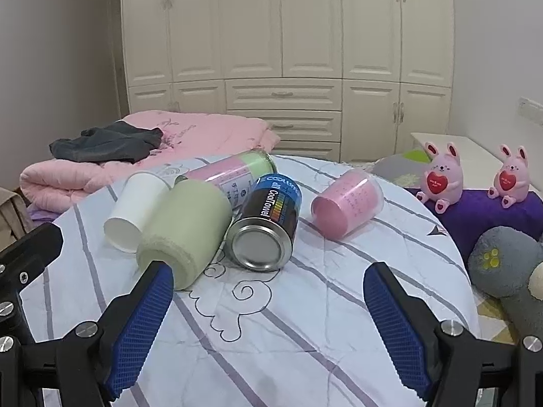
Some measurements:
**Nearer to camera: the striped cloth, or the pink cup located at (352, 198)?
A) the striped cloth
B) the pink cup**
A

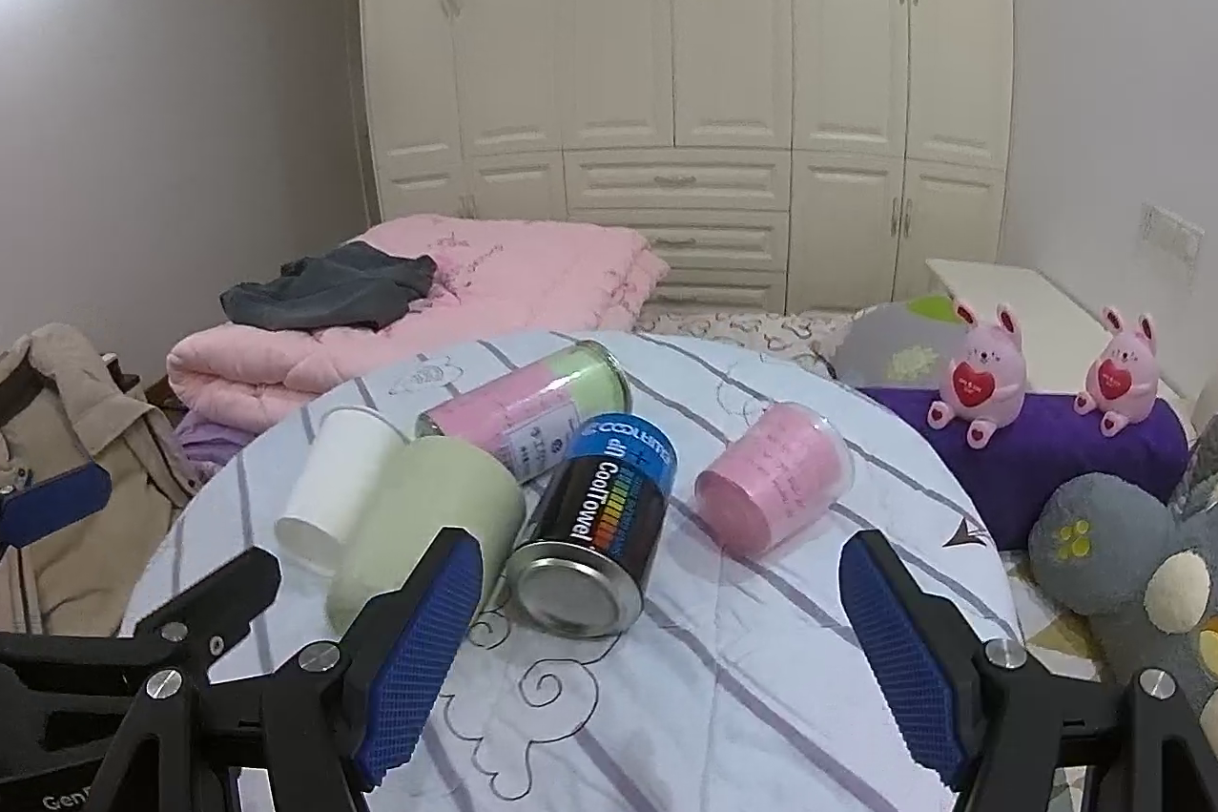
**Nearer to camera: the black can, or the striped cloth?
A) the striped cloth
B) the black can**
A

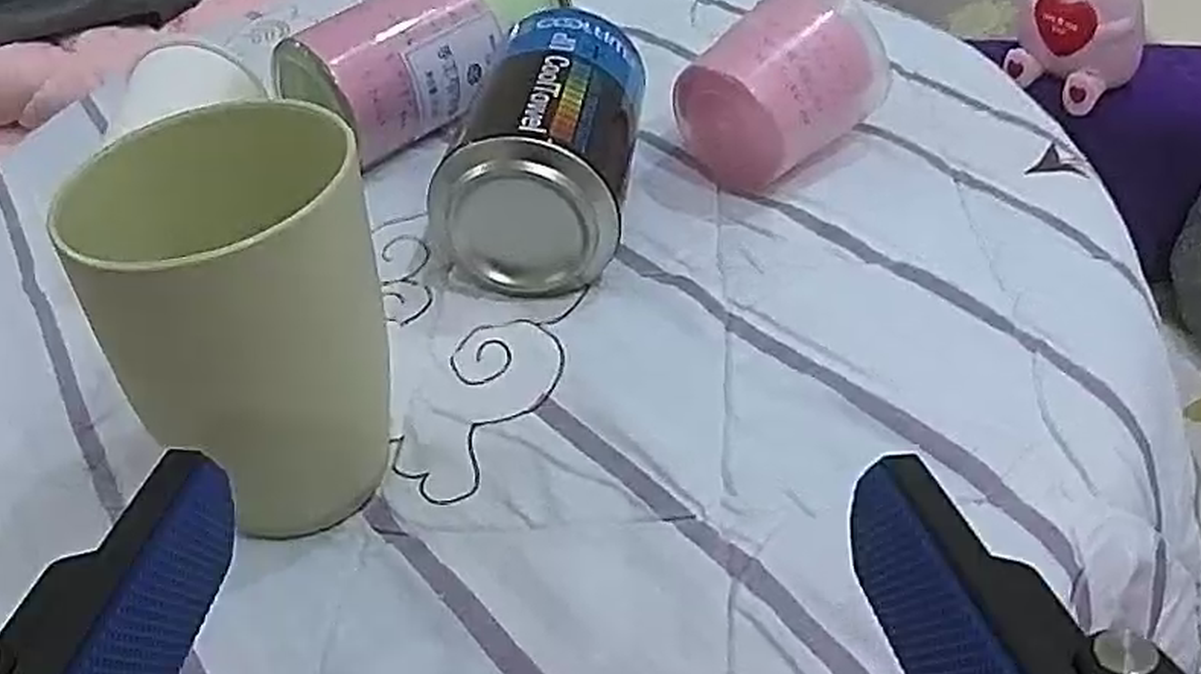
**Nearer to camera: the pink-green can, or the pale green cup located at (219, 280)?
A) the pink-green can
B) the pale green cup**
B

